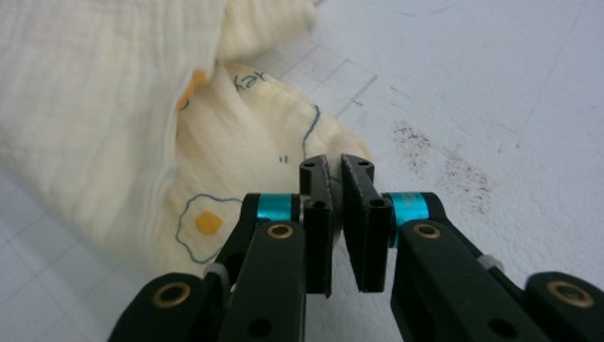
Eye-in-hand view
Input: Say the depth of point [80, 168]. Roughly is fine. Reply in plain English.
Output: About 11 centimeters from the camera.
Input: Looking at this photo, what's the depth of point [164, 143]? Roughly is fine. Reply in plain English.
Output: 11 centimeters.
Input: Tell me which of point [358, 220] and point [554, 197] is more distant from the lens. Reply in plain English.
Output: Point [554, 197], I'd say.
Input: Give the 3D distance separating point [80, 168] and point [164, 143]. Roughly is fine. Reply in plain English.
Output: Roughly 3 centimeters.
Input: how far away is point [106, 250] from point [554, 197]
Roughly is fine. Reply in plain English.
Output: It comes to 17 centimeters.
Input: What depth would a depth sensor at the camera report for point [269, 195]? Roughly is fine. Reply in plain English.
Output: Somewhere near 8 centimeters.
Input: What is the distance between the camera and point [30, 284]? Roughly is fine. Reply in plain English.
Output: About 11 centimeters from the camera.
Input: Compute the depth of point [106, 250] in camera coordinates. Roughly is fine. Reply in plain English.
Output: Depth: 10 centimeters.
